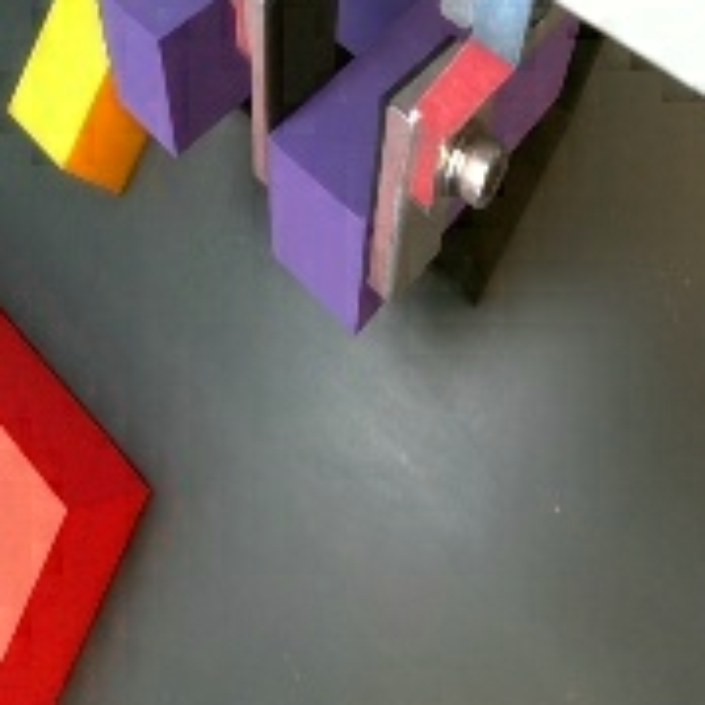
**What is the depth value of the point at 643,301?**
8.2 in

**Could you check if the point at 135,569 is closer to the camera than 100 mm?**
no

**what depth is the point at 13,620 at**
8.2 in

